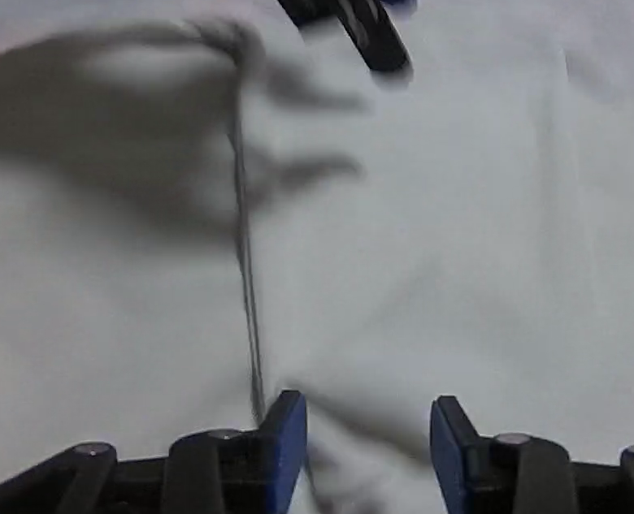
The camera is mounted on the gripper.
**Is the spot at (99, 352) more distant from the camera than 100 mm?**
Yes.

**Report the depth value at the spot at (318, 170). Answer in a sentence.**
The spot at (318, 170) appears at a camera distance of 291 mm.

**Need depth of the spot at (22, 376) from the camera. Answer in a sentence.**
The spot at (22, 376) is at a depth of 216 mm.

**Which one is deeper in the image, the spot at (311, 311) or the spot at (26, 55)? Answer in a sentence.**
Of the spot at (26, 55) and the spot at (311, 311), the one farther from the camera is the spot at (26, 55).

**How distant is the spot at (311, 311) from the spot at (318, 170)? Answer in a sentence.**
The actual distance between the spot at (318, 170) and the spot at (311, 311) is close to 78 mm.

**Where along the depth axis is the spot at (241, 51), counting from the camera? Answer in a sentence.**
The spot at (241, 51) appears at a camera distance of 330 mm.

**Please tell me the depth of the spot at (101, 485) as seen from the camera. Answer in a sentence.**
The photo places the spot at (101, 485) at a depth of 78 mm.

